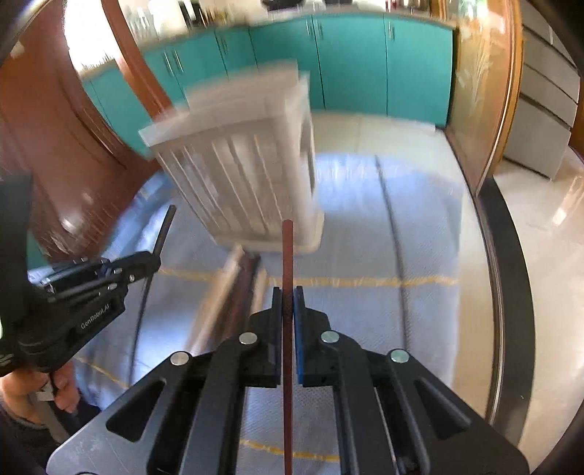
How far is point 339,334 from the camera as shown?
0.262 ft

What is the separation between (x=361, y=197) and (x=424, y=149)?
109.6 cm

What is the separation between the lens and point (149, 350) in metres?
0.188

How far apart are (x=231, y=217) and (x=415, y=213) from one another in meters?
0.202

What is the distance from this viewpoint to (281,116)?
12.2cm

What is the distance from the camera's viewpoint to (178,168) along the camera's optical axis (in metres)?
0.178

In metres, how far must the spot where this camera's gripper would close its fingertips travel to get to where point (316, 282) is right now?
0.084

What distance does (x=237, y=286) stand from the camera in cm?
22.0

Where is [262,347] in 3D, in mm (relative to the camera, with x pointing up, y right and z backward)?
(-41, -10, -77)

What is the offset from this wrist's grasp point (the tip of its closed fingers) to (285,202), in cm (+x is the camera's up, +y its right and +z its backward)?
(6.6, -0.4, -5.8)

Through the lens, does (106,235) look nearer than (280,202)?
No

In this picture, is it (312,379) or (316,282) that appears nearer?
(312,379)

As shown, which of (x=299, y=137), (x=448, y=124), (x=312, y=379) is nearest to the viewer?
(x=312, y=379)

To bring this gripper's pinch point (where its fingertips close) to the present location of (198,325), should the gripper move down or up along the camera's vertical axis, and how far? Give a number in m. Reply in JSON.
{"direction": "down", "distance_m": 0.051}

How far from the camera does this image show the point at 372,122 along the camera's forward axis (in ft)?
4.056

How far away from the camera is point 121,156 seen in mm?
228

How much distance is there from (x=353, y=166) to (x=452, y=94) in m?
1.317

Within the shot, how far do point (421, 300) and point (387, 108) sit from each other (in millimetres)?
1403

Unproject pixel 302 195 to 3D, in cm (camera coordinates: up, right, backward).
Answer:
(3.5, 1.1, -18.0)

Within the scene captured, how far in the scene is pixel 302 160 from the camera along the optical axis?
16.0 centimetres

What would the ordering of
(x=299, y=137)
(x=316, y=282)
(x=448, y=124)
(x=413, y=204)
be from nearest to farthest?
(x=299, y=137) < (x=316, y=282) < (x=413, y=204) < (x=448, y=124)

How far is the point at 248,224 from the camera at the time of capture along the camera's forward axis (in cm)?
22.5

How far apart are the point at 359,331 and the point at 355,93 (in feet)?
4.653

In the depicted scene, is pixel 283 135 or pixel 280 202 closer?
pixel 283 135

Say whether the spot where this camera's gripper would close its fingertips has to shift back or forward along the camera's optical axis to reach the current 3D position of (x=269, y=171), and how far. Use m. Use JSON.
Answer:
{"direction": "forward", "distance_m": 0.032}

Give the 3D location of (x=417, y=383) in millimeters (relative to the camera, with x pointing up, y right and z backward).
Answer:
(-47, 42, -53)

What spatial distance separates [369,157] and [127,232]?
0.383 metres
